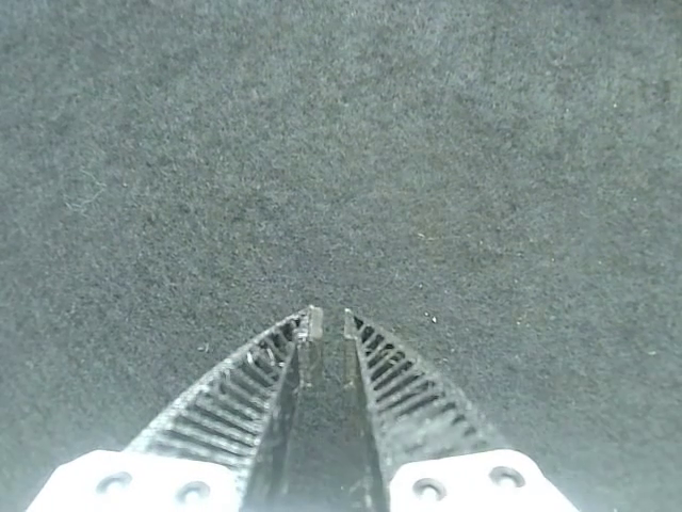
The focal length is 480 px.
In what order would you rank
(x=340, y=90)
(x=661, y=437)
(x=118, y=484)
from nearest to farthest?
(x=118, y=484)
(x=661, y=437)
(x=340, y=90)

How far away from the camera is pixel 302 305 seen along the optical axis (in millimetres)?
147

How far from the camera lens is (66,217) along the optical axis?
16.4 centimetres

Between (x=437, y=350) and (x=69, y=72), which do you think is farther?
(x=69, y=72)

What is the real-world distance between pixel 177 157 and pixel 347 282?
2.81 inches

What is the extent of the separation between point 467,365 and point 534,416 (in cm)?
2.2

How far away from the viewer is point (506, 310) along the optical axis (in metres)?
0.141

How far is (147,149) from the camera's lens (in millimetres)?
165

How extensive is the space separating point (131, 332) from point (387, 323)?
79 mm

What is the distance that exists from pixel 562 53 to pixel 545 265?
2.64 inches

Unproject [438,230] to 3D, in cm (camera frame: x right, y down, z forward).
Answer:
(3.1, -0.6, 14.9)

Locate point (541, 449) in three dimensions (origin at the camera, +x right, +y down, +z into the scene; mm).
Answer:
(56, 55, 133)

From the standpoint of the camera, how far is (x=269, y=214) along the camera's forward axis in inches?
5.97

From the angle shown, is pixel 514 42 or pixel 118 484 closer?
pixel 118 484

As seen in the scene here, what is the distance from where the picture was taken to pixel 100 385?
0.469ft

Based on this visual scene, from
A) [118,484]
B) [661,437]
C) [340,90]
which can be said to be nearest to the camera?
[118,484]

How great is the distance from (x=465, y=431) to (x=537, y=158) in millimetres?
93

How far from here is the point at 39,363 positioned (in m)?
0.153

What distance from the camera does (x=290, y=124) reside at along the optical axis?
16.2 cm

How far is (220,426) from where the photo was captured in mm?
90

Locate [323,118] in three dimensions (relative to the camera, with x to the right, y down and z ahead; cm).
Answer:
(-0.5, -4.3, 16.1)

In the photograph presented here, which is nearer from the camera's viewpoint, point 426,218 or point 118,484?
point 118,484

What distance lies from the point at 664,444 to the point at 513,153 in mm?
90
